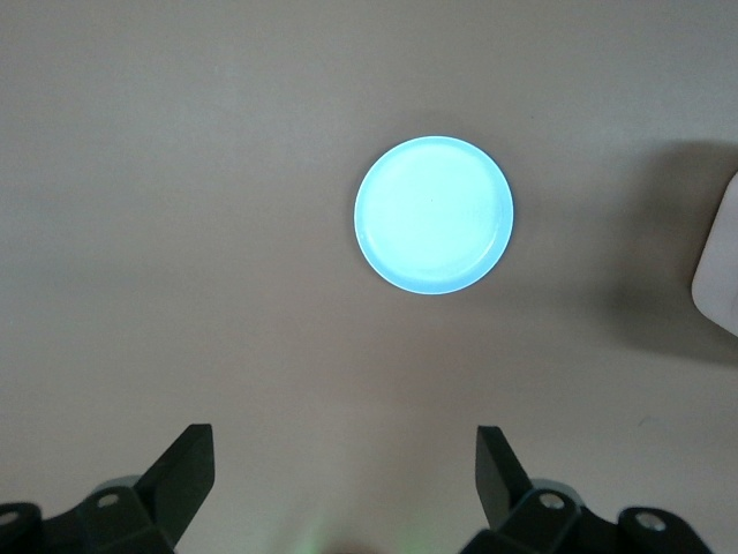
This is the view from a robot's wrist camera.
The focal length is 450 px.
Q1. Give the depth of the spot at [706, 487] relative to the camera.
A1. About 60.6 cm.

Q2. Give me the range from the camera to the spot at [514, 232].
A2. About 54.0 cm.

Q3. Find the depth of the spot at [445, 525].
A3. About 65.8 cm.

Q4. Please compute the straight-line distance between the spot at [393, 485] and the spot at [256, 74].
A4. About 57.7 cm.

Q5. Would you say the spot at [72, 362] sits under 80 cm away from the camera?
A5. Yes.

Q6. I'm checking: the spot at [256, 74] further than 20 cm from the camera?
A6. Yes.

